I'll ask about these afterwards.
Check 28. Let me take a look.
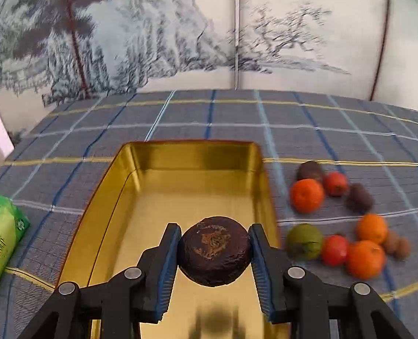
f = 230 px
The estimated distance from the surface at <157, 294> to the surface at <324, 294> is 5.7 centimetres.
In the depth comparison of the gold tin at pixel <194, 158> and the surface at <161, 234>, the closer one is the surface at <161, 234>.
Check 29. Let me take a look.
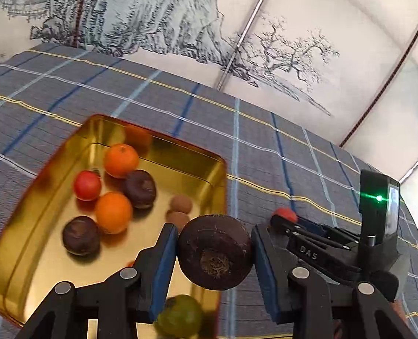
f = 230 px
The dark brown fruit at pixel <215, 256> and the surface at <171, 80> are 47.6 centimetres apart.
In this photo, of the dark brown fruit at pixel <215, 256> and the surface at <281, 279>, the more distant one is the dark brown fruit at pixel <215, 256>.
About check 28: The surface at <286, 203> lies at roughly 26.0 centimetres from the camera.
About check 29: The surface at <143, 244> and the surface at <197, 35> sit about 57.0 centimetres from each other.
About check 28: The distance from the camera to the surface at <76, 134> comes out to 41.3 centimetres.
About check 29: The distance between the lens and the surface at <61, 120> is 28.1 centimetres.
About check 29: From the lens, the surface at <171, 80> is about 49.6 centimetres away.
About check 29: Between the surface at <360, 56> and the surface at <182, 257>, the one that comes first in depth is the surface at <182, 257>.
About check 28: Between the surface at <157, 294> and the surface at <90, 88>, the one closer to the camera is the surface at <157, 294>.
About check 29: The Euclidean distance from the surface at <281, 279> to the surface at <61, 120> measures 34.1 centimetres.
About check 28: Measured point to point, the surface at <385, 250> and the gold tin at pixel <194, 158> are 26.3 centimetres apart.
